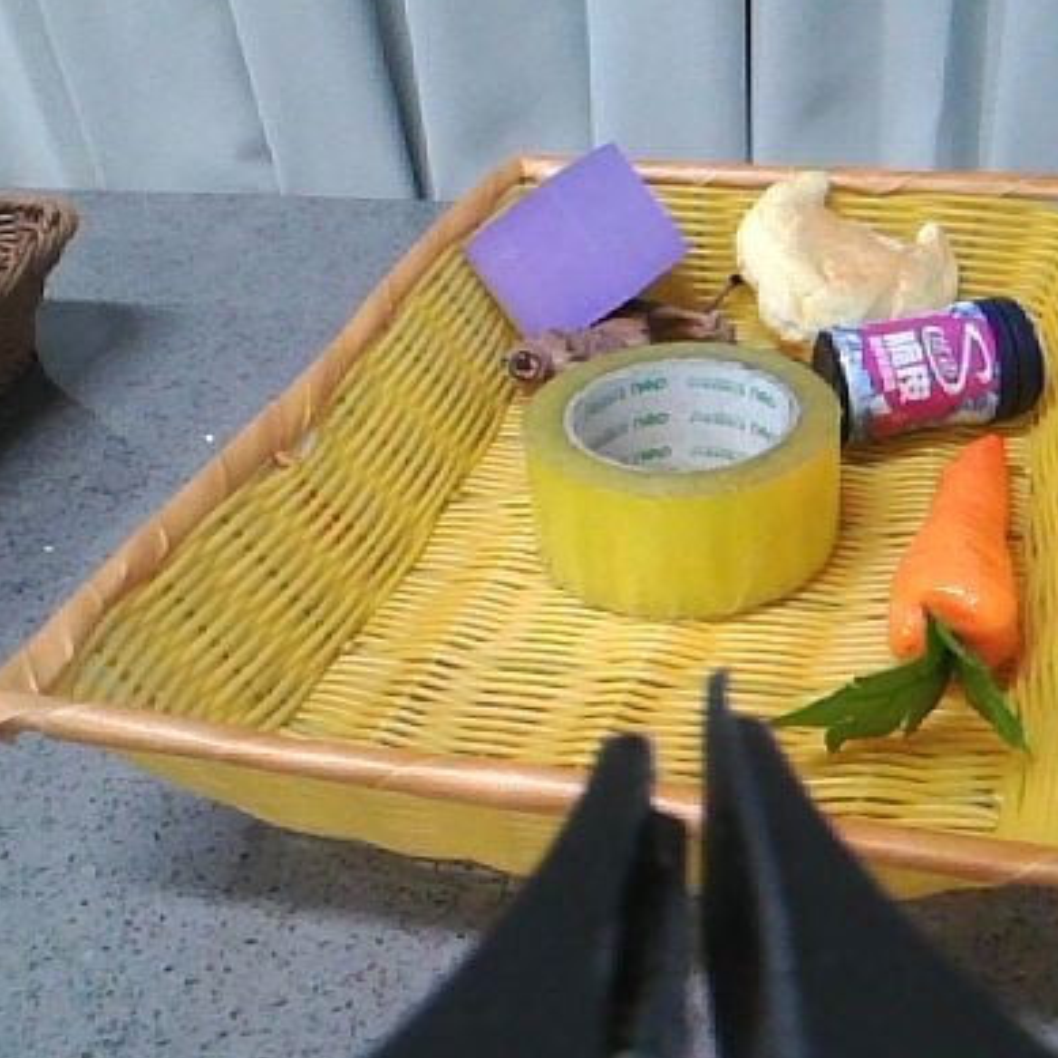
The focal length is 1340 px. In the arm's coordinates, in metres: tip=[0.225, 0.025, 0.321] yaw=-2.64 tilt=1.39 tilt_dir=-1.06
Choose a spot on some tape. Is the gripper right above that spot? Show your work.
Tape: at (678, 480)
Spot straight below the gripper: (697, 828)
Gap right in the picture: about -0.009 m
Gap up in the picture: about 0.281 m
Picture right, in the arm's axes = (cos(yaw), sin(yaw)) = (cos(-2.64), sin(-2.64)) = (-0.877, -0.481)
Picture up, in the arm's axes = (-sin(yaw), cos(yaw)) = (0.481, -0.877)
Move = gap right * picture right + gap up * picture up = -0.009 * (-0.877, -0.481) + 0.281 * (0.481, -0.877) = (0.143, -0.242) m
Goal = tip + move = (0.225, 0.025) + (0.143, -0.242) = (0.368, -0.217) m
Distance to move = sqrt(0.143^2 + (-0.242)^2) = 0.281 m
Lined up (within 0.02 m)? 0.281 >= 0.02, so no
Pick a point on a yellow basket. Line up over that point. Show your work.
Yellow basket: at (349, 548)
Spot straight below the gripper: (697, 828)
Gap right in the picture: about -0.125 m
Gap up in the picture: about 0.297 m
Picture right, in the arm's axes = (cos(yaw), sin(yaw)) = (cos(-2.64), sin(-2.64)) = (-0.877, -0.481)
Picture up, in the arm's axes = (-sin(yaw), cos(yaw)) = (0.481, -0.877)
Move = gap right * picture right + gap up * picture up = -0.125 * (-0.877, -0.481) + 0.297 * (0.481, -0.877) = (0.252, -0.200) m
Goal = tip + move = (0.225, 0.025) + (0.252, -0.200) = (0.477, -0.175) m
Distance to move = sqrt(0.252^2 + (-0.200)^2) = 0.322 m
Lined up before moving (within 0.02 m)? 0.322 >= 0.02, so no
